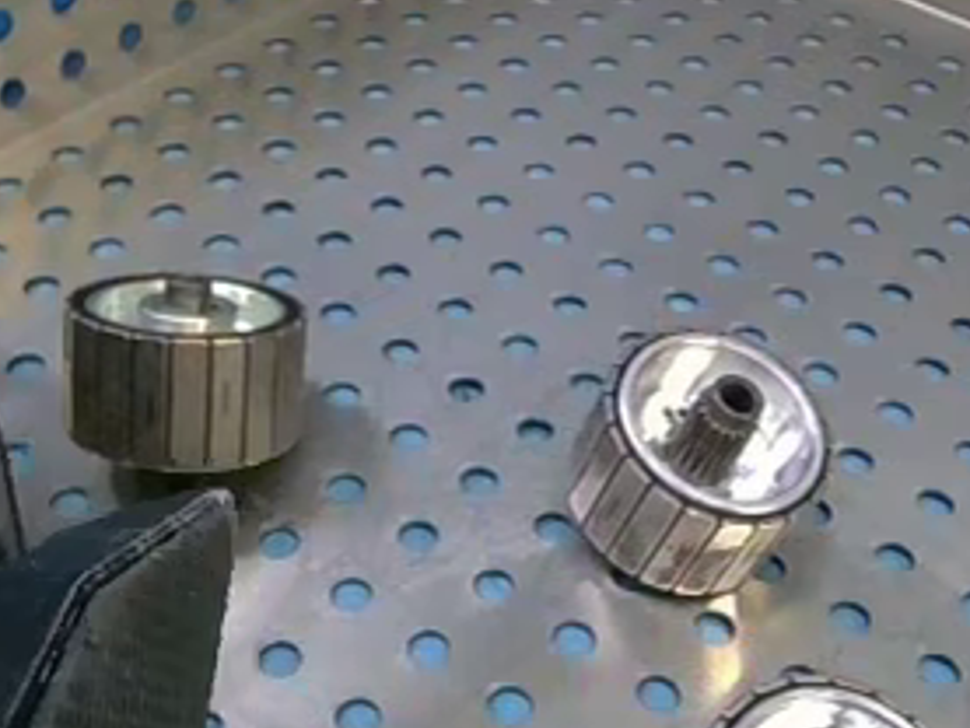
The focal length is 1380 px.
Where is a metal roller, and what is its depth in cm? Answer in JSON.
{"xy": [183, 365], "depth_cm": 19.7}
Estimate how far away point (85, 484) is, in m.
0.216
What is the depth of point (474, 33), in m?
0.318
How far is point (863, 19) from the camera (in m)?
0.338
